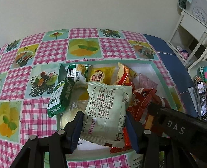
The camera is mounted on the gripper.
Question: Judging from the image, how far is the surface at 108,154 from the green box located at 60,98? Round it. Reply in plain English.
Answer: The straight-line distance between the surface at 108,154 and the green box located at 60,98 is 15 cm.

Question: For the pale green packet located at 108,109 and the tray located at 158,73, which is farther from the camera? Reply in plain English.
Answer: Checking the pale green packet located at 108,109 against the tray located at 158,73, the farther from the camera turns out to be the tray.

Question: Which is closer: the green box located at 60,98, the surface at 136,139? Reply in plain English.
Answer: Of the green box located at 60,98 and the surface at 136,139, the camera is closer to the surface at 136,139.

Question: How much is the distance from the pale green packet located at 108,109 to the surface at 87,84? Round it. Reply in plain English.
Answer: The vector from the pale green packet located at 108,109 to the surface at 87,84 has a length of 13 cm.

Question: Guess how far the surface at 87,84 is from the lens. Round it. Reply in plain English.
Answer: From where the picture was taken, the surface at 87,84 is about 23 cm away.

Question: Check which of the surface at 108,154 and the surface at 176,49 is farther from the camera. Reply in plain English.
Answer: Between the surface at 108,154 and the surface at 176,49, the one lying at greater depth is the surface at 176,49.

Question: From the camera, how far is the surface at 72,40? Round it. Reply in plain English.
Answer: Seen from the camera, the surface at 72,40 lies at a depth of 35 cm.

